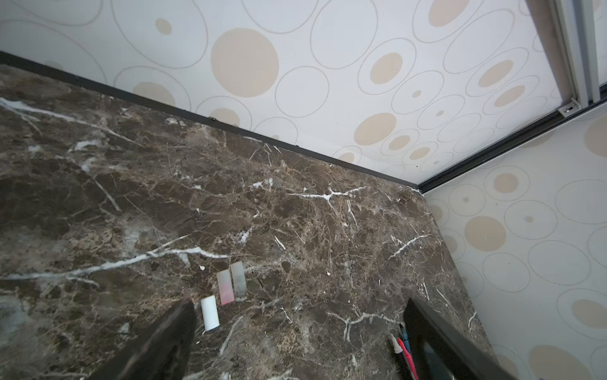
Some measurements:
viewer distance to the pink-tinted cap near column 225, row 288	10.2 in.
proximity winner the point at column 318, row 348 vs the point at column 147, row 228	The point at column 147, row 228.
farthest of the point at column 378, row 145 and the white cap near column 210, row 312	The point at column 378, row 145.
